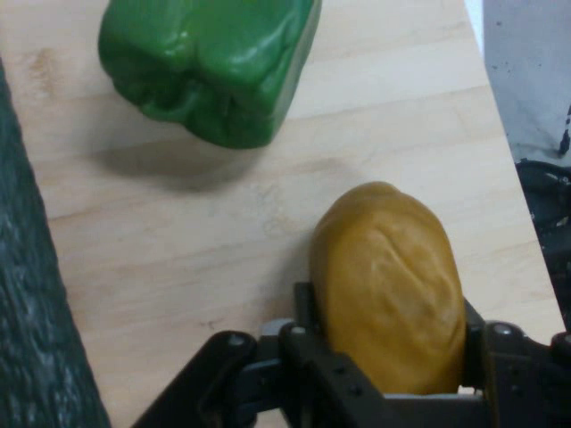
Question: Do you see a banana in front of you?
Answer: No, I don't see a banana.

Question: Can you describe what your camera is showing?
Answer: My black gripper is at a brownish-yellow, potato-like object over a pale wooden surface, with a green bell pepper nearby and a dark green textured thing along the left edge.

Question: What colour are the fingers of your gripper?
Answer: My gripper's fingers are black.

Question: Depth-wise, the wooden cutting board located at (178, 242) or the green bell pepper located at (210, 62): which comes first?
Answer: The green bell pepper

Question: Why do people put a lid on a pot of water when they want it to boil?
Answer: A lid keeps the heat in, so the water boils sooner.

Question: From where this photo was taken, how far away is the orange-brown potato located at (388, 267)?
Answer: 0.147 meters

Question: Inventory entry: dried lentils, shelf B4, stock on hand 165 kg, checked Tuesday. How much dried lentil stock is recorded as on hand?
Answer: The entry records 165 kg of dried lentils on hand.

